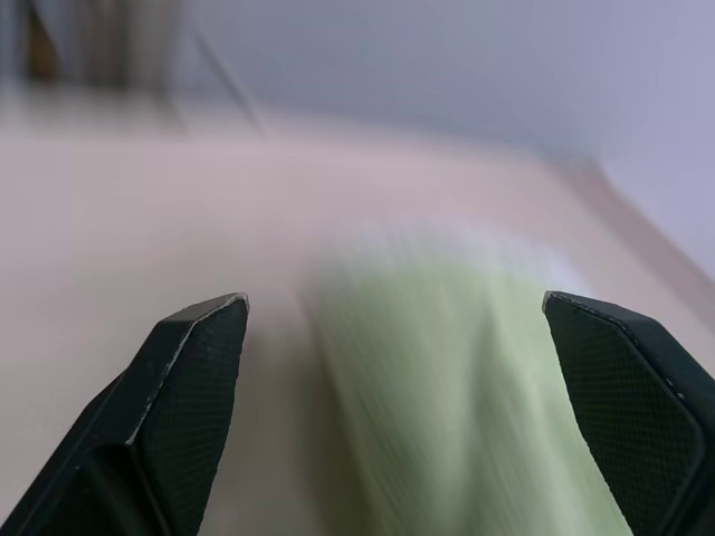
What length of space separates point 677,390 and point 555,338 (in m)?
0.037

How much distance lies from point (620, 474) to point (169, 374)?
0.245ft

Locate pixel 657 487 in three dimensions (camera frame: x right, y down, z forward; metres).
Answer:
(0.044, 0.032, 0.064)

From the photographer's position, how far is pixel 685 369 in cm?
6.5

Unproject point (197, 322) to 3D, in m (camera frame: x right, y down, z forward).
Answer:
(-0.028, 0.009, 0.076)

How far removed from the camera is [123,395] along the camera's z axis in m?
0.062

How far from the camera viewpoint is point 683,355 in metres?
0.067

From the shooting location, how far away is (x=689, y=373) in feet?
0.209

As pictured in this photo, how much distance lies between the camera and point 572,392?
9.0cm

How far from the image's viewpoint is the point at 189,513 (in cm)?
6.7

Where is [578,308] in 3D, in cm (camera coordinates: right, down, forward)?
(4.4, 0.8, 8.8)

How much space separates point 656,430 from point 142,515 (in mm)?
75

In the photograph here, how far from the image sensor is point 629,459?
71 mm

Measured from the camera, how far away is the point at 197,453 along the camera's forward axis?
71 mm

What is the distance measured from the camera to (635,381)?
6.9 cm

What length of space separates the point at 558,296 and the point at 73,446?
0.093 meters
